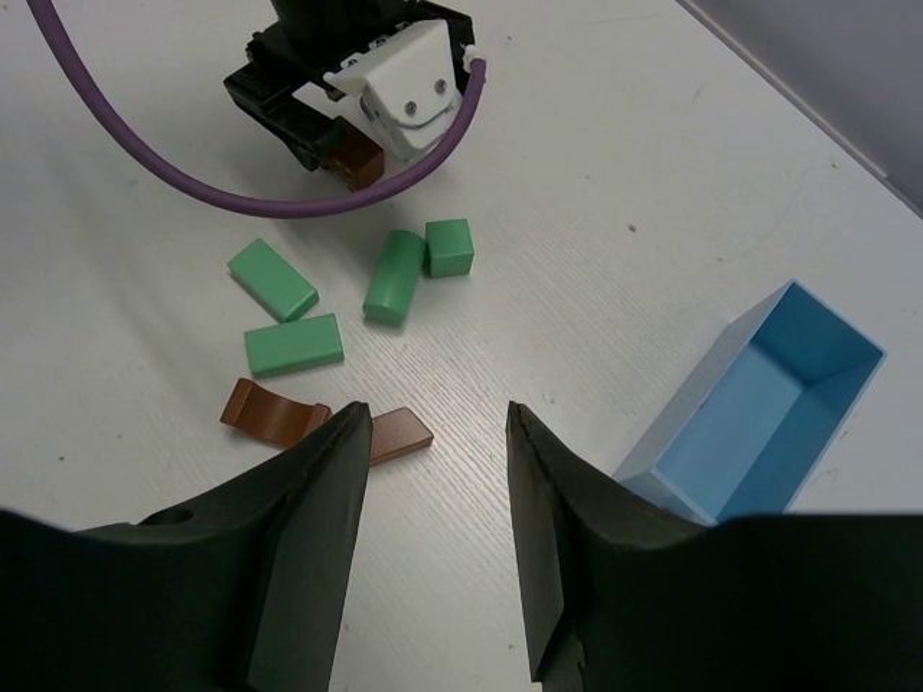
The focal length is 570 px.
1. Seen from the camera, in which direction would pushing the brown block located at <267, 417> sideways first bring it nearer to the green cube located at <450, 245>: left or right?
right
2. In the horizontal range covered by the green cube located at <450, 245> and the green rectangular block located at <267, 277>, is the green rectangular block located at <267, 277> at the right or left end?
left
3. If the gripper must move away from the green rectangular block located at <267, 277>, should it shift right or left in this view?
right
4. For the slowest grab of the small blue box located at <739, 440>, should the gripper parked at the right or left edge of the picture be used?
left
